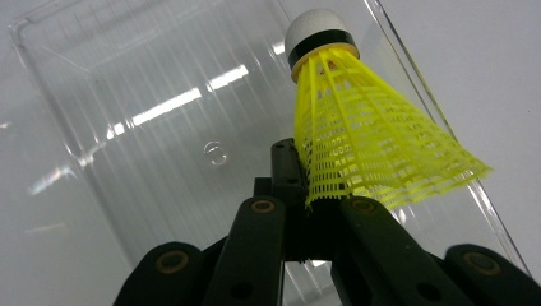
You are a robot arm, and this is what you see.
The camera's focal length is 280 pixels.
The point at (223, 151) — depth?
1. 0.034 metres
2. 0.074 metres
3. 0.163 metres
3
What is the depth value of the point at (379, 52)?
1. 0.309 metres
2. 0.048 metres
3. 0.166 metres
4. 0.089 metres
3
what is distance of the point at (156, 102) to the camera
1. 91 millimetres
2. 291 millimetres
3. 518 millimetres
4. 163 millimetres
4
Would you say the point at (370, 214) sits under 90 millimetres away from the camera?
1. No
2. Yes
2
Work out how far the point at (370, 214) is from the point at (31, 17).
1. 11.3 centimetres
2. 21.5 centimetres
2
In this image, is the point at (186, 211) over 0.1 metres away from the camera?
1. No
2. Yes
2
